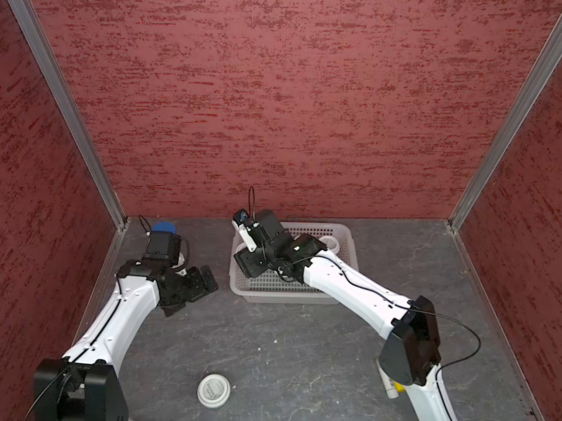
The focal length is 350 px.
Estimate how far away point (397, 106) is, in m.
0.944
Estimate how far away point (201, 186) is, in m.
1.158
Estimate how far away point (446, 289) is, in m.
1.061
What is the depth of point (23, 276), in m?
0.791
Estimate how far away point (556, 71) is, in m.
0.839
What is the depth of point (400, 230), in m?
1.221
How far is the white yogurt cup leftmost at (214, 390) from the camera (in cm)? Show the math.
Opposite edges: (207, 373), (220, 406)
True span ~ 7.6 cm
Apparent span = sqrt((220 - 207)**2 + (406 - 373)**2) = 35 px
Depth = focal length * true span / apparent span = 350 * 7.6 / 35 = 76.0 cm
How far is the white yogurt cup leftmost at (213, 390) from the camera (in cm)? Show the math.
Opposite edges: (197, 397), (229, 383)
True span ~ 7.6 cm
Apparent span = sqrt((229 - 197)**2 + (397 - 383)**2) = 35 px
Depth = focal length * true span / apparent span = 350 * 7.6 / 35 = 76.0 cm
